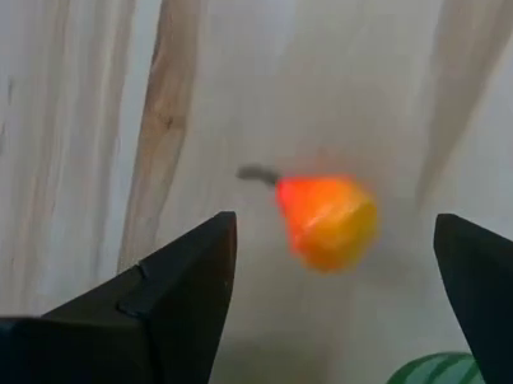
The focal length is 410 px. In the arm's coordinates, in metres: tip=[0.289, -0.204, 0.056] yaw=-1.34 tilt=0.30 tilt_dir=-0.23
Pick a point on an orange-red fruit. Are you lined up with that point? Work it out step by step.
Orange-red fruit: pixel (326, 219)
Where the gripper would land: (324, 222)
Offset right in the image ≈ 0.001 m
Offset up in the image ≈ 0.002 m
Image right, in the arm's axes = (cos(yaw), sin(yaw)) = (cos(-1.34), sin(-1.34)) = (0.229, -0.973)
Image up, in the arm's axes = (-sin(yaw), cos(yaw)) = (0.973, 0.229)
Move = offset right × image right + offset up × image up = 0.001 × (0.229, -0.973) + 0.002 × (0.973, 0.229) = (0.002, -0.001) m
Goal = tip + move = (0.289, -0.204) + (0.002, -0.001) = (0.291, -0.205) m
Distance to move = √(0.002² + (-0.001)²) = 0.002 m
Lined up (within 0.02 m)? 0.002 < 0.02, so yes
